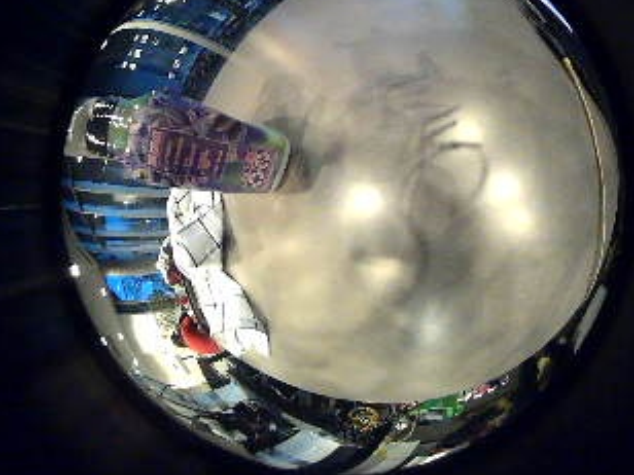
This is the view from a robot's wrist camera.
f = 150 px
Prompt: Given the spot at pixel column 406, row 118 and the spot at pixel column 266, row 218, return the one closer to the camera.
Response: the spot at pixel column 406, row 118

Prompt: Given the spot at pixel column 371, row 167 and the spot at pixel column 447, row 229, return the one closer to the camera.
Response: the spot at pixel column 447, row 229

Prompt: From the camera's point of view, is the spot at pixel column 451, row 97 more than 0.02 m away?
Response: yep

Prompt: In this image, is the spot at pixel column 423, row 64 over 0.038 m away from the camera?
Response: yep

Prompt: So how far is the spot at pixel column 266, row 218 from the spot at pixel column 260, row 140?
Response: 0.097 m

